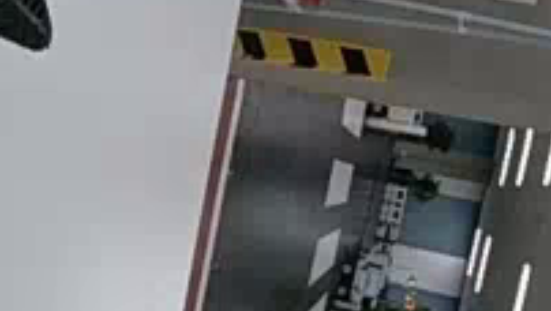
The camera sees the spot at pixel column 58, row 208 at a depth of 0.3 meters.
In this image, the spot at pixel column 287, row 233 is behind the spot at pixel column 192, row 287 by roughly 2.1 meters.
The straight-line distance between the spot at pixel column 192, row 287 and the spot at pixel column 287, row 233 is 2.1 meters.
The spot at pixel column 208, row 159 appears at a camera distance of 0.5 meters.
